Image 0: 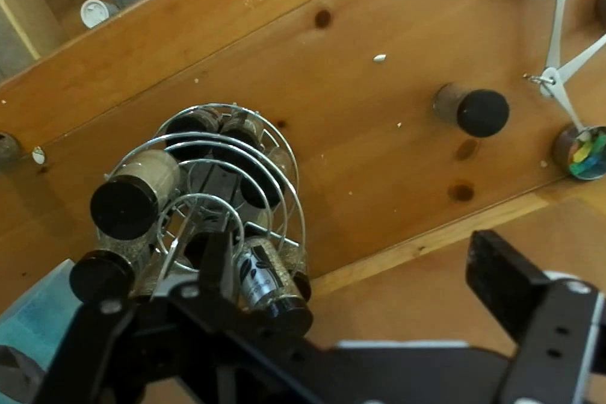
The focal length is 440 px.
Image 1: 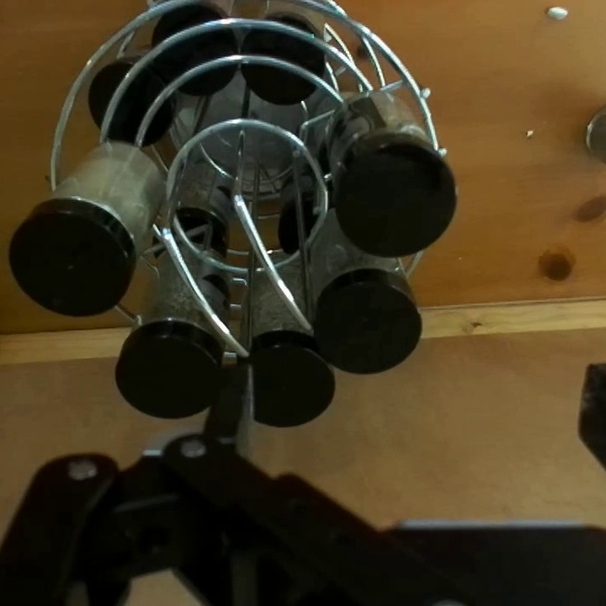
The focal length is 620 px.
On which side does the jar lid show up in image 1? Left
